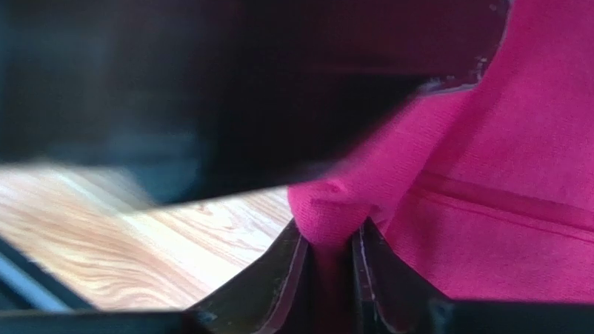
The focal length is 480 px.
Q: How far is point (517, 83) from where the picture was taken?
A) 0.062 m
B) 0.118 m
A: B
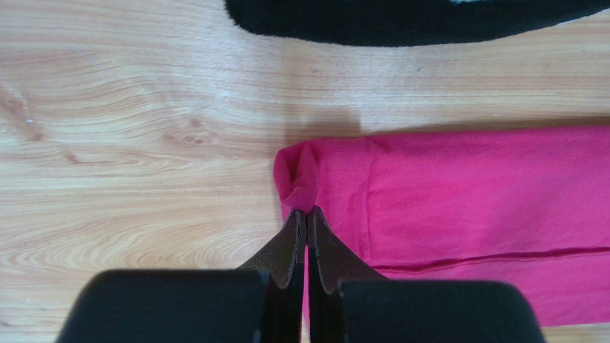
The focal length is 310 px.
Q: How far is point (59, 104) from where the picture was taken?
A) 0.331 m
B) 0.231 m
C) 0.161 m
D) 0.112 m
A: C
